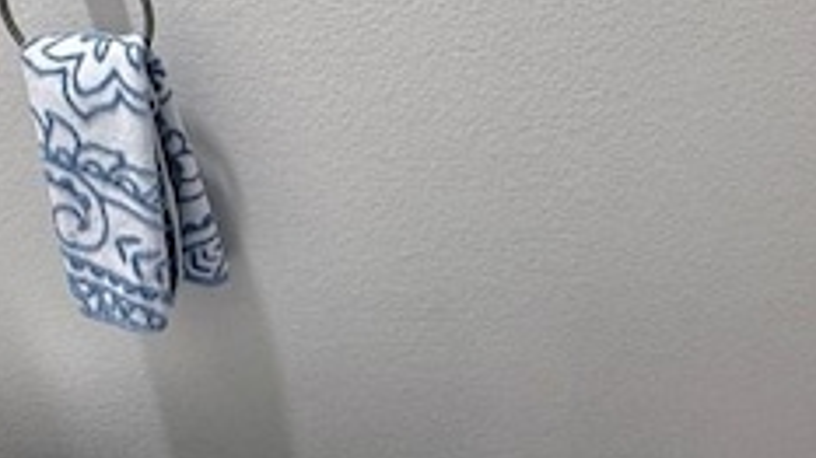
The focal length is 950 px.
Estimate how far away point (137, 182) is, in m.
0.89
